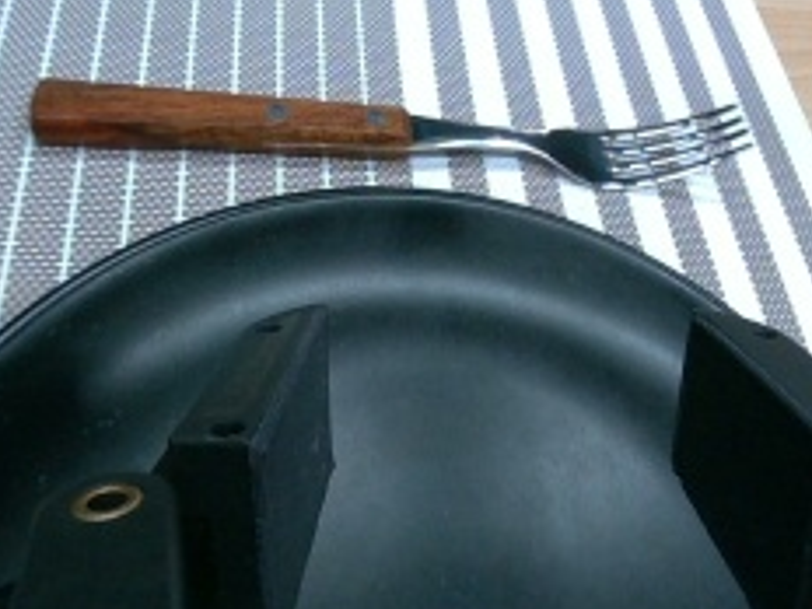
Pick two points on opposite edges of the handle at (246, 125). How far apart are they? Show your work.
Actual span ≈ 10.0 cm
Endpoints: (32, 109), (412, 139)
Span in the image = √((412 - 32)² + (139 - 109)²) = 381 px
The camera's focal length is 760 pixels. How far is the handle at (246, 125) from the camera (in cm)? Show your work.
Distance = focal length · actual span / span in the image = 760 · 10.0 / 381 = 19.9 cm
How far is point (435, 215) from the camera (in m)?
0.183
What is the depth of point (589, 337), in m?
0.189
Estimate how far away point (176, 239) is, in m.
0.163
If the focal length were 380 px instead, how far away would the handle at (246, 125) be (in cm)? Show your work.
Distance = focal length · actual span / span in the image = 380 · 10.0 / 381 = 10.0 cm
